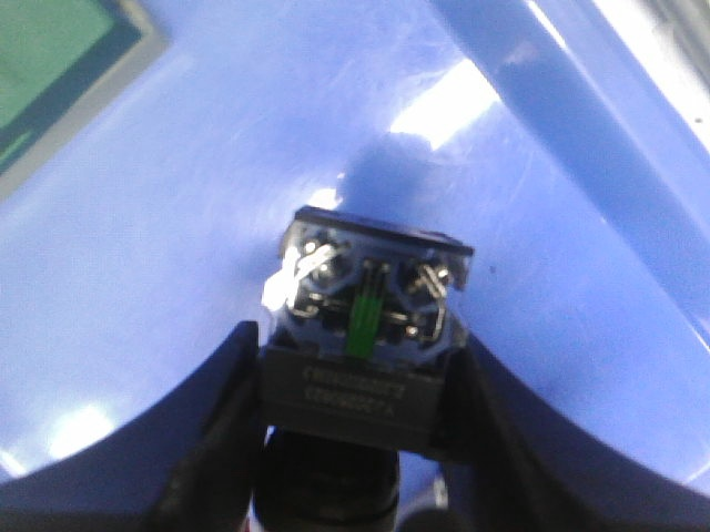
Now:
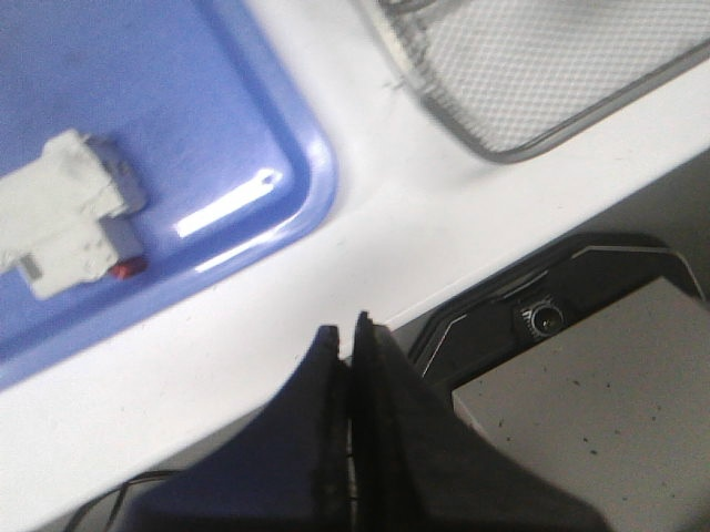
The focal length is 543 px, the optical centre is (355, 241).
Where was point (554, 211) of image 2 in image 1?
out of view
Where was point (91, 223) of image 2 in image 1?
out of view
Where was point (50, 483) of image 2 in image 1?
out of view
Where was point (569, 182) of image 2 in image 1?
out of view
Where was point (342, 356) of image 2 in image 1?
out of view
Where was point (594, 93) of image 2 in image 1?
out of view
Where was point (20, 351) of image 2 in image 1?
out of view
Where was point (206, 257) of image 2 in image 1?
out of view
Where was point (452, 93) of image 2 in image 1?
out of view
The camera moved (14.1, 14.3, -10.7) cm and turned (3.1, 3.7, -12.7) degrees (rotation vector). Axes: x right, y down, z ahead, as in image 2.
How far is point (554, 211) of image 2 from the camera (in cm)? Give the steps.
Match in image 1: out of view, so can't triangulate
Depth by eye ≈ 29.3 cm
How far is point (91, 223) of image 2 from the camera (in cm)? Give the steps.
Match in image 1: out of view, so can't triangulate
Depth by eye ≈ 25.5 cm
